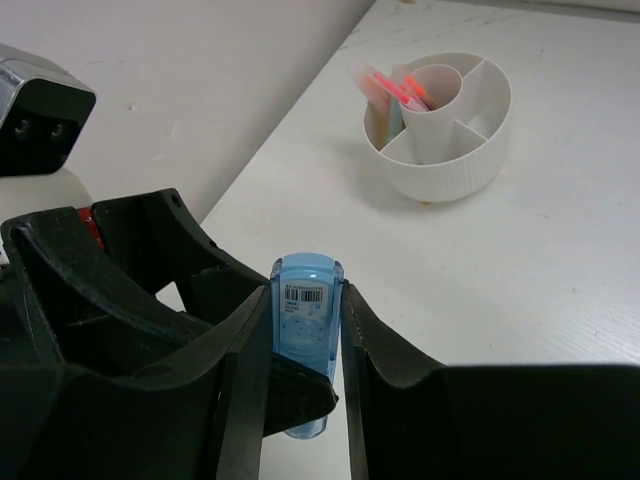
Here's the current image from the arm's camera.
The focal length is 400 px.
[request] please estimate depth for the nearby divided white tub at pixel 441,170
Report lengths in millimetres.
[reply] 375
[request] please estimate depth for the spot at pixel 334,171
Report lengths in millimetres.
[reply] 535
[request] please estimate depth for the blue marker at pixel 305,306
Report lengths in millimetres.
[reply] 142
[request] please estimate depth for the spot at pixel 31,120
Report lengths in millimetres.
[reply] 149
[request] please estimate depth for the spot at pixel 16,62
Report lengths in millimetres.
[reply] 140
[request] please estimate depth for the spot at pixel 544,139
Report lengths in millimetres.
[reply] 440
